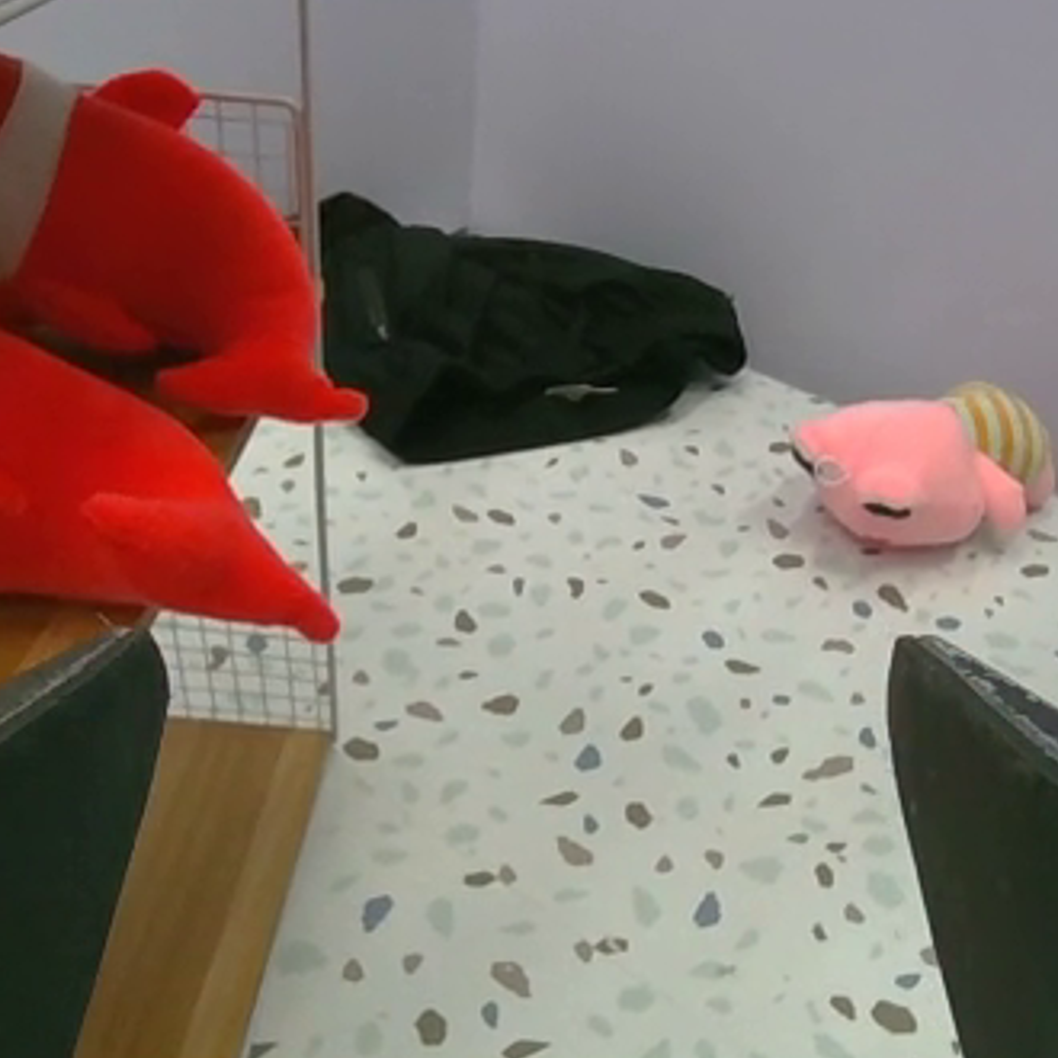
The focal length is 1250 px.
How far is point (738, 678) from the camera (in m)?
0.69
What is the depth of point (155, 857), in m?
0.54
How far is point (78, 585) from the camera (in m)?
0.28
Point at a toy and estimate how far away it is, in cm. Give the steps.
Location: (915, 472)
Opposite edges: (914, 402), (939, 544)
Apparent size = sqrt((939 - 914)^2 + (544 - 402)^2) = 144 px
Real size ≈ 9.0 cm
Depth = focal length * real size / apparent size = 1250 * 9.0 / 144 = 78.1 cm
